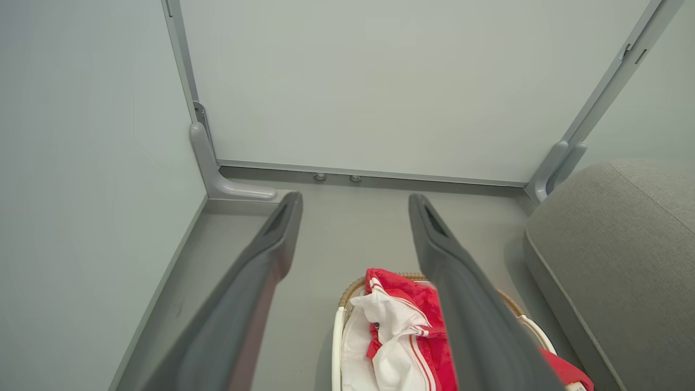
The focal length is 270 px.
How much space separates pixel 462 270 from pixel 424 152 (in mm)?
704

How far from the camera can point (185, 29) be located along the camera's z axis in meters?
0.51

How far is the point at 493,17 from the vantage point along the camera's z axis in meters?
0.53

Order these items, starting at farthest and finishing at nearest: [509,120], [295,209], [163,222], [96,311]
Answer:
[509,120] → [163,222] → [96,311] → [295,209]

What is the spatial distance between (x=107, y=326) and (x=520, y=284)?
2.621 feet

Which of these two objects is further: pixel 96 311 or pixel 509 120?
pixel 509 120

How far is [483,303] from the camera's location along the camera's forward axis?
0.206 feet

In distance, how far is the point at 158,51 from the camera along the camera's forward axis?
1.267ft

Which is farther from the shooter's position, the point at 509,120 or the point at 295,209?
the point at 509,120

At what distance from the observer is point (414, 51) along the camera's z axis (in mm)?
567

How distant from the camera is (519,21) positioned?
540mm

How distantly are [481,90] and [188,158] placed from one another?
2.205 ft

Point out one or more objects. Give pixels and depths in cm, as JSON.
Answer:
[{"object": "clothing", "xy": [404, 326], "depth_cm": 38.5}]

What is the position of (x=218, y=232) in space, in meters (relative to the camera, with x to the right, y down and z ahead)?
(-0.316, 0.115, 0.636)

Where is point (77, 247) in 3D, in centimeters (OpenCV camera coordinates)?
(-29.7, 6.9, 27.2)

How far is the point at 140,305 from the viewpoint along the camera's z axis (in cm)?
38.9

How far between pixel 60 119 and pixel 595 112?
1.06 m

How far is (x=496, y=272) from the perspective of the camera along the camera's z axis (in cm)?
65.0
